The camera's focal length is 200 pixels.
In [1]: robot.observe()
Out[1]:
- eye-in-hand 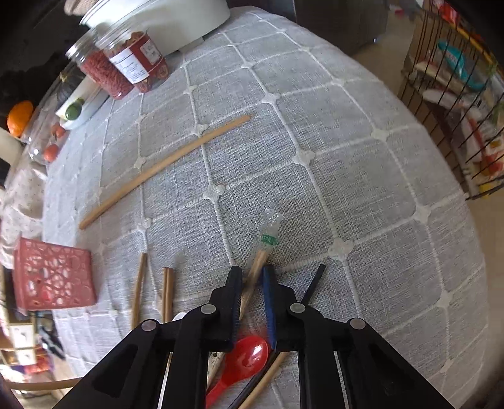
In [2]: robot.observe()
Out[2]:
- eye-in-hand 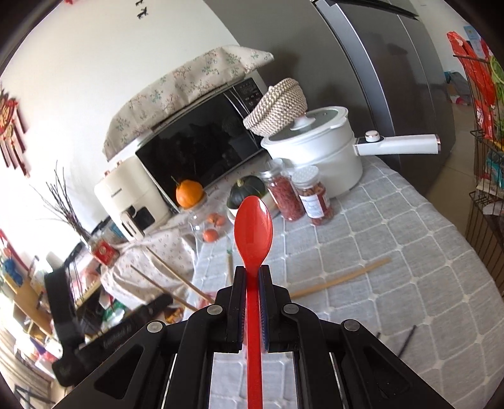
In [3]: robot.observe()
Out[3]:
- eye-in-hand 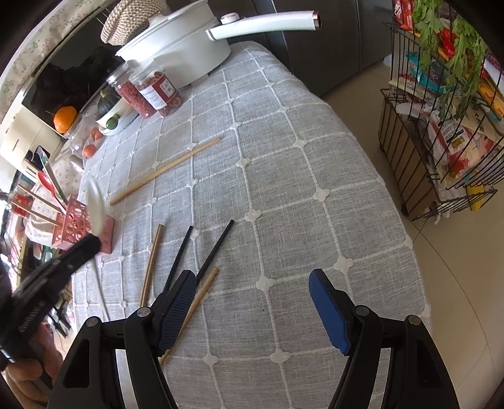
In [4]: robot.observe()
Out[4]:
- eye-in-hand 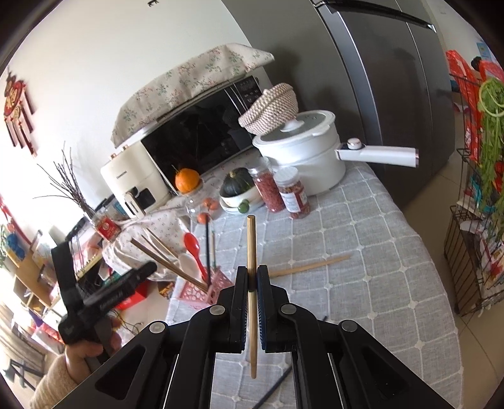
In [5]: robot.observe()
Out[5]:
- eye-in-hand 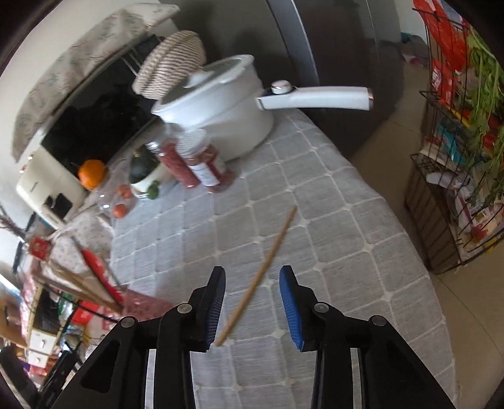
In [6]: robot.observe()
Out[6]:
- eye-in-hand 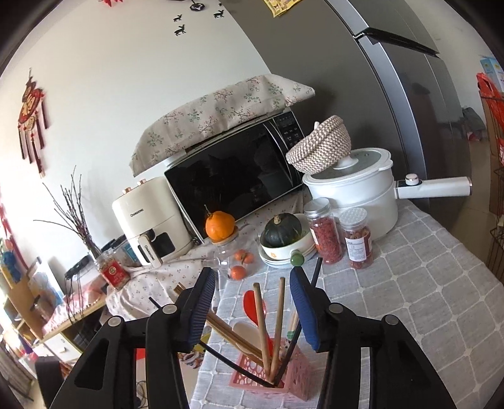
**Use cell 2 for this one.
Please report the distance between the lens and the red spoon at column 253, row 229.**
about 12.3 centimeters

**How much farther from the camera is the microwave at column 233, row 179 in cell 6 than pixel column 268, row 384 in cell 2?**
39.0 centimeters

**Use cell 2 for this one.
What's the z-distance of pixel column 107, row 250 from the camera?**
about 63.2 centimeters

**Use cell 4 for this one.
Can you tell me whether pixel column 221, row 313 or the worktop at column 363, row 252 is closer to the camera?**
pixel column 221, row 313

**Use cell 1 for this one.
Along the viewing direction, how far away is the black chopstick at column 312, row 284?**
about 11.0 centimeters

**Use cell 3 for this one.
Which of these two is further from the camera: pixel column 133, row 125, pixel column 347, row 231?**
pixel column 133, row 125

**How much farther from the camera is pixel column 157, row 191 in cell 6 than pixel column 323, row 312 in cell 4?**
33.2 centimeters

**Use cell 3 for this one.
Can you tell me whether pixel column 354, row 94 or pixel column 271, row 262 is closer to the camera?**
pixel column 271, row 262

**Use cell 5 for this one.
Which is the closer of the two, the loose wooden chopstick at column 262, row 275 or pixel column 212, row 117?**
the loose wooden chopstick at column 262, row 275

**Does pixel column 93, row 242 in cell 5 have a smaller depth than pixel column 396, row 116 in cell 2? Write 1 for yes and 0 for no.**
0

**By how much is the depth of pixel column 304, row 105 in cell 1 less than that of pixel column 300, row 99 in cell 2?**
23.9 centimeters

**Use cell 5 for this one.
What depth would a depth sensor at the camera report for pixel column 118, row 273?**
about 36.4 centimeters

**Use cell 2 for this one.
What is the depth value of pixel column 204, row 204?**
about 54.9 centimeters

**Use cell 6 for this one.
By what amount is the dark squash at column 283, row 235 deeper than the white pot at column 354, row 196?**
about 10.4 centimeters

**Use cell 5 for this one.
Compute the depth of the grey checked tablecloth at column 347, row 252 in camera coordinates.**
about 22.8 centimeters

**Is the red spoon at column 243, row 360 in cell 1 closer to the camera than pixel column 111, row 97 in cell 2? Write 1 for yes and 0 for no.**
1

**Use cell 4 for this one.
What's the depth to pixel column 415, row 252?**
about 25.5 centimeters

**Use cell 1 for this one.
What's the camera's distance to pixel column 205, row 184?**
about 15.0 centimeters

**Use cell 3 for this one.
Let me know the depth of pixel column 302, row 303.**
about 14.7 centimeters

